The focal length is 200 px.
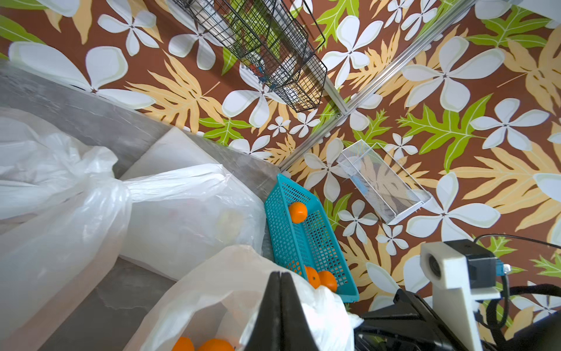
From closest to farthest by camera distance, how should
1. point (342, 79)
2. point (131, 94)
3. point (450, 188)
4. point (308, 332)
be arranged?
point (308, 332)
point (131, 94)
point (450, 188)
point (342, 79)

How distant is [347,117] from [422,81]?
0.28m

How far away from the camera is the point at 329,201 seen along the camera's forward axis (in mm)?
843

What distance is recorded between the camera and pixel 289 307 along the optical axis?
0.233 ft

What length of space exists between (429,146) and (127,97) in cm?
90.7

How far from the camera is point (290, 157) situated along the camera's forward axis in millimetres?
978

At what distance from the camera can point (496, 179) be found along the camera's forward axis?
55.7cm

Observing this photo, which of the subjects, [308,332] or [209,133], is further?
[209,133]

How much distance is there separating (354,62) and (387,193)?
0.45 metres

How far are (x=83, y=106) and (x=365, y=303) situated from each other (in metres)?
0.94

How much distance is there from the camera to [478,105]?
0.61 metres

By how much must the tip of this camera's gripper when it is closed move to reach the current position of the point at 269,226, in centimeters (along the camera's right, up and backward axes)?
(-3.0, -10.1, -50.7)

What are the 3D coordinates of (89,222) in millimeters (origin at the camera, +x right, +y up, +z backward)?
(-155, -37, -161)

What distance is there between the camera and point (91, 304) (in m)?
0.24

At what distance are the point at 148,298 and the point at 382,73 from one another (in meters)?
0.96

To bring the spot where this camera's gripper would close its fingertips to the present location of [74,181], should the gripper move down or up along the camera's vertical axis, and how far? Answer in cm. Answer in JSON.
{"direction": "up", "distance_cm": 4.4}

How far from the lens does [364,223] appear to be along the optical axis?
29.33 inches

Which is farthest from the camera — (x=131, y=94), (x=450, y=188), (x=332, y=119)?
(x=332, y=119)

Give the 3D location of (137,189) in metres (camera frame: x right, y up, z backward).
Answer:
(-0.158, -0.016, -0.219)

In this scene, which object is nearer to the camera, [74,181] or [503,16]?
[74,181]

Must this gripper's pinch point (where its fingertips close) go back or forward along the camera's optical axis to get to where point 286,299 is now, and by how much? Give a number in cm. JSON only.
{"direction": "back", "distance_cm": 2.0}

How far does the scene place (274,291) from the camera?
7.9 cm

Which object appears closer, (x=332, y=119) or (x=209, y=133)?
(x=209, y=133)

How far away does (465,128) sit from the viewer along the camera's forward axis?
2.036ft

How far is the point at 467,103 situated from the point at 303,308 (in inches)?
32.92

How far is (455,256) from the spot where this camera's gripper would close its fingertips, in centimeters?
17.1

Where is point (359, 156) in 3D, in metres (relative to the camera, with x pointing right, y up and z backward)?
(0.322, 0.062, -0.786)
